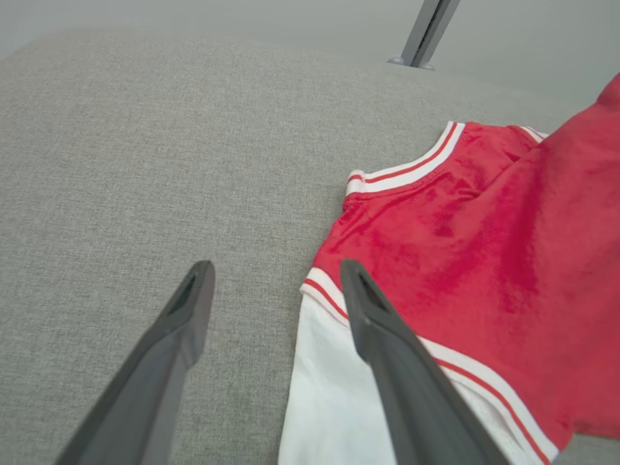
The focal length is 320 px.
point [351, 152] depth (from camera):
10.3 inches.
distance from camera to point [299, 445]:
5.6 inches.
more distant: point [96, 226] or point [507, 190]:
Point [507, 190].
